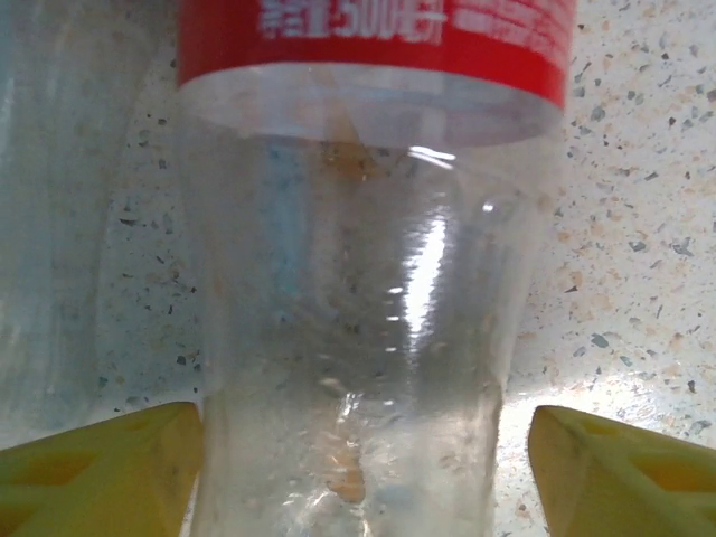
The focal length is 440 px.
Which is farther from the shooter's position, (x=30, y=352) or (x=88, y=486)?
(x=30, y=352)

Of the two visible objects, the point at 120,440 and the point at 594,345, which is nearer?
the point at 120,440

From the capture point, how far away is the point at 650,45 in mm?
104

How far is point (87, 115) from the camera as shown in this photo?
0.103 m

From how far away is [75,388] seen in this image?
112mm

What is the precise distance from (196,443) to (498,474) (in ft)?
0.261

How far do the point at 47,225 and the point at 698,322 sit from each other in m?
0.169

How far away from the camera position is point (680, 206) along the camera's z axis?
110 millimetres

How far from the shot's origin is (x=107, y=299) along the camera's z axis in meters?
0.109

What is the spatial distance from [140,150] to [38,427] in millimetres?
78

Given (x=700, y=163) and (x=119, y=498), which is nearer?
(x=119, y=498)

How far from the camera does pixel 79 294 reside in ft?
0.358

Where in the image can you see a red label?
(375, 43)

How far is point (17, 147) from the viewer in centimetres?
10.4

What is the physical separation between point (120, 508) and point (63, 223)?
0.242ft

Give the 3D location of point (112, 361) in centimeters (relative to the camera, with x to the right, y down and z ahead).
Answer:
(-6.3, 2.4, 11.1)

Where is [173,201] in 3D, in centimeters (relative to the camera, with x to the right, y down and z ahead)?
(-4.5, -1.6, 10.7)

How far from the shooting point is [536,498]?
0.119 metres
